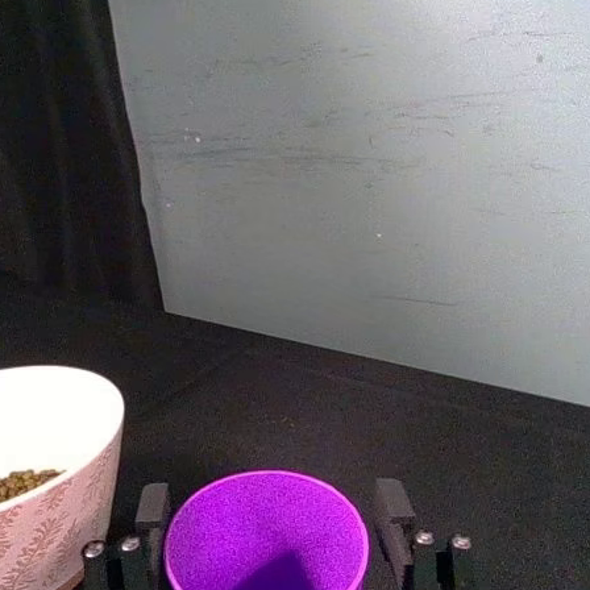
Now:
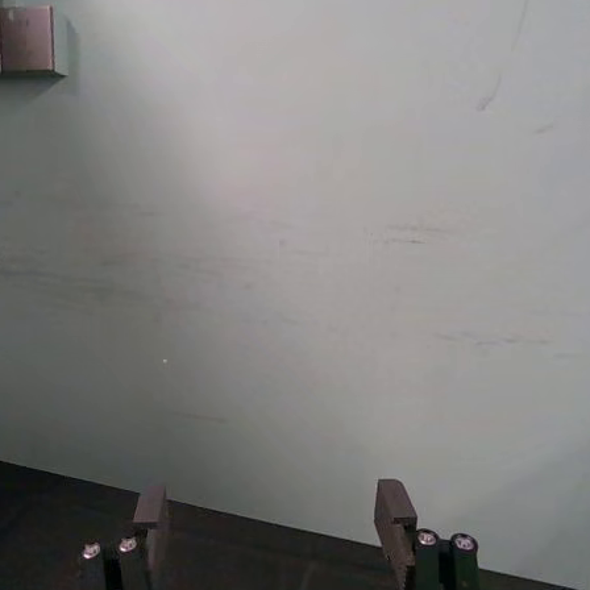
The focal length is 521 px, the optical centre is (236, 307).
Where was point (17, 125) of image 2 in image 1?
out of view
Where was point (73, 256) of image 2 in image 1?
[275, 123]
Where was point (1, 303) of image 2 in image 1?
[207, 186]
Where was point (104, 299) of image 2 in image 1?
[310, 169]
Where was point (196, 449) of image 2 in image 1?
[416, 338]
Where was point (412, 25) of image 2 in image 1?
out of view
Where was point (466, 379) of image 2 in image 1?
out of view
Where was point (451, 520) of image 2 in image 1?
out of view
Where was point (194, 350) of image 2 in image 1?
[414, 219]
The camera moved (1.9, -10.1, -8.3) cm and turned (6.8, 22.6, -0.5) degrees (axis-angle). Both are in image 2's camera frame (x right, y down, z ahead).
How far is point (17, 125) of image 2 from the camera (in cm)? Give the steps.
Match in image 1: out of view, so can't triangulate
Depth ≈ 83.4 cm
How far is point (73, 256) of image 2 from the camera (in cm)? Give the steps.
Match in image 1: (275, 123)
Lens distortion: small
With the camera's turn undone = (275, 123) rotated by (-6.8, -22.6, 0.5) degrees = (67, 183)
Disparity in y = 183 - 256 = -73 px
Pixels from centre = 183 - 307 = -124 px
Depth = (focal length × move down - pixels from centre × move ahead) / disparity = (521 × (-10.1) - (-124) × (-8.3)) / (-73) = (-5262.1 - 1029.2) / (-73) = -6291.3 / (-73) = 86.2 cm
